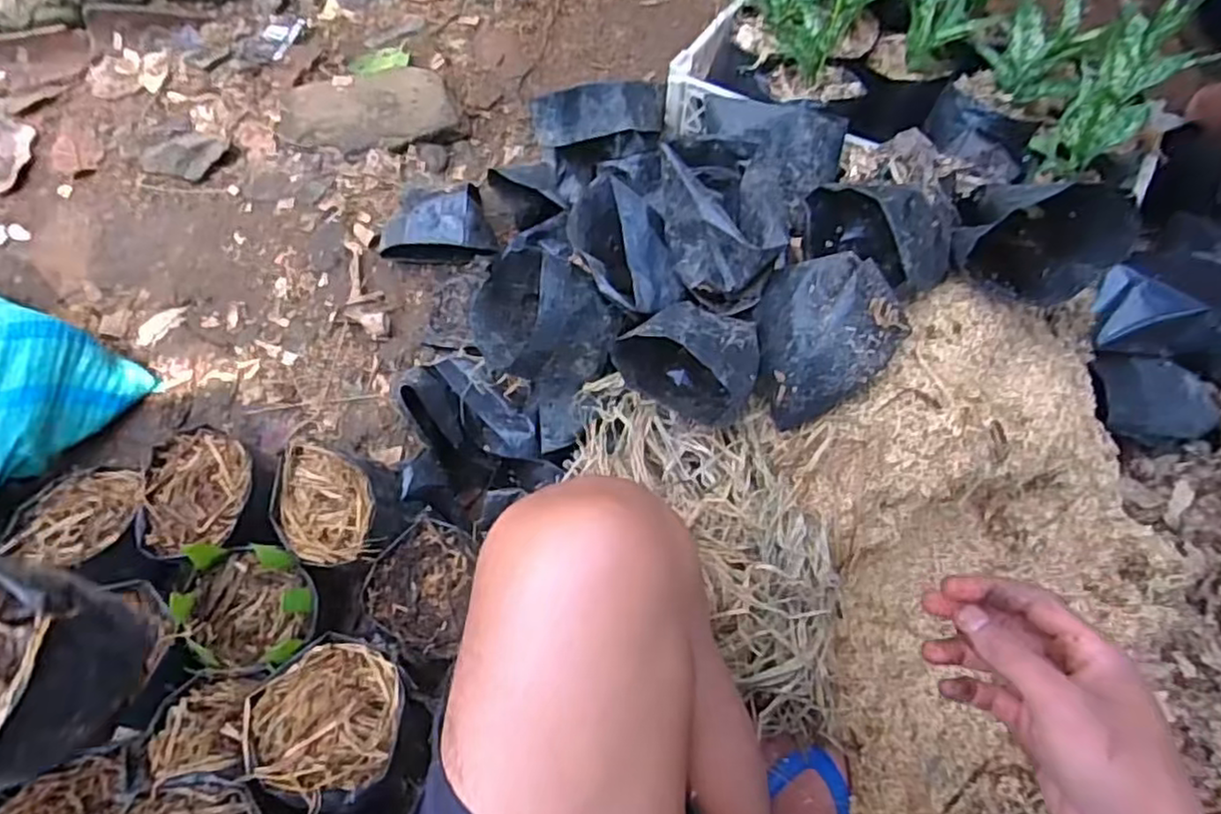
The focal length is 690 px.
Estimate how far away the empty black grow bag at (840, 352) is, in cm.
57.9
